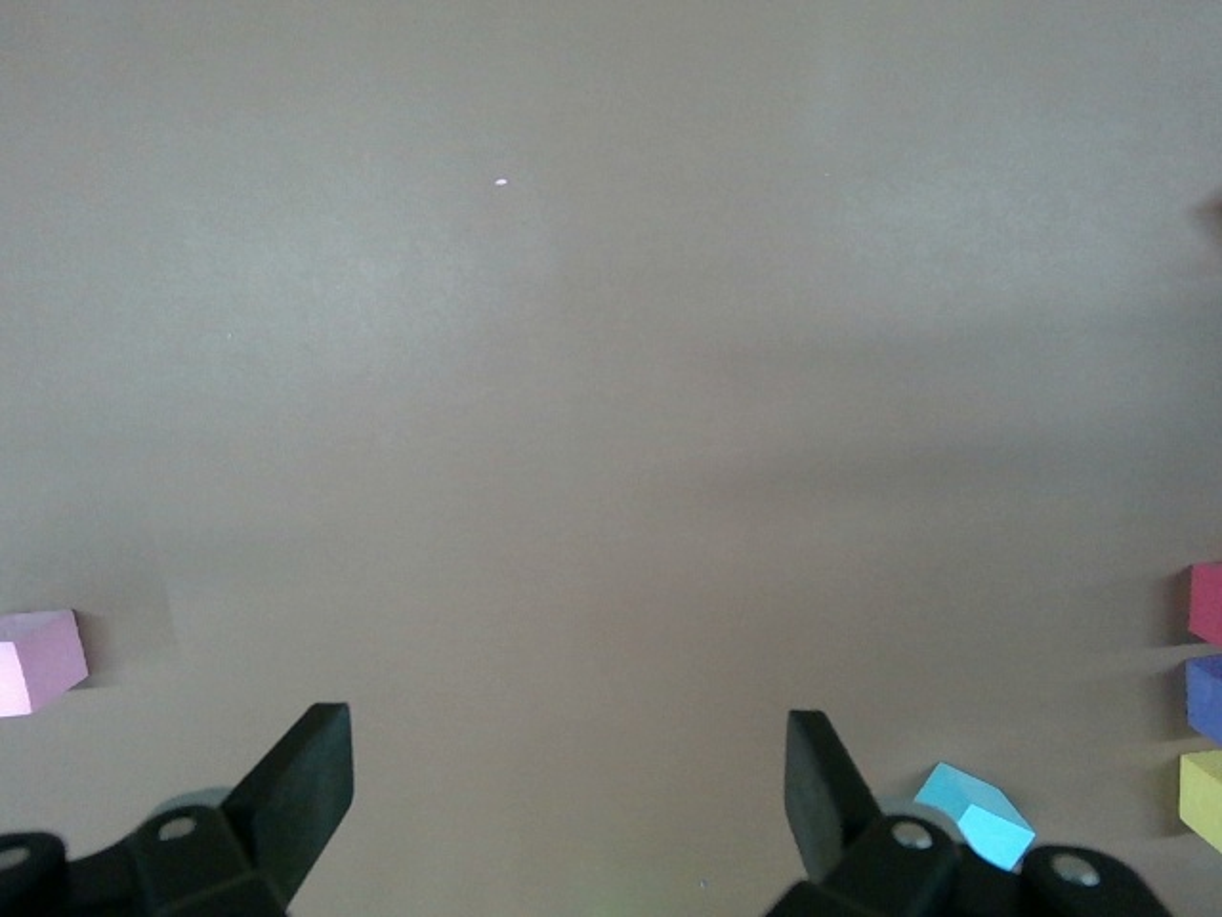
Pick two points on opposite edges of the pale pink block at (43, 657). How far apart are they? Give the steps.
Real size ≈ 7.2 cm
Edge pixels: (43, 612), (43, 705)
Size in pixels = 705 - 612 = 93 px
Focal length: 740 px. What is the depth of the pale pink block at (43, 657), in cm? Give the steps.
Distance from the camera = focal length * real size / size in pixels = 740 * 7.2 / 93 = 57.3 cm
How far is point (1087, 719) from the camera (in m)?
0.63
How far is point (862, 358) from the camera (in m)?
0.56
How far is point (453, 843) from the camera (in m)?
0.65
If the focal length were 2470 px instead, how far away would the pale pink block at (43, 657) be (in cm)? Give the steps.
Distance from the camera = focal length * real size / size in pixels = 2470 * 7.2 / 93 = 191.2 cm
